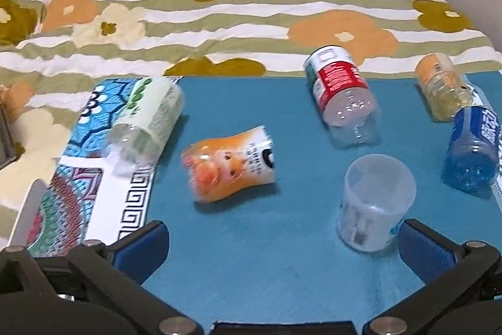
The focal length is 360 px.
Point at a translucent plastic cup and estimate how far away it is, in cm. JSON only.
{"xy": [374, 201], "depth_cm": 29.6}
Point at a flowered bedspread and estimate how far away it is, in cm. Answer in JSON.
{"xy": [219, 21], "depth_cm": 94.4}
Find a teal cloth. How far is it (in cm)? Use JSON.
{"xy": [272, 256], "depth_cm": 31.9}
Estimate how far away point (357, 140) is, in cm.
40.7
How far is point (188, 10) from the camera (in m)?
0.997
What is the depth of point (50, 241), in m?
0.301
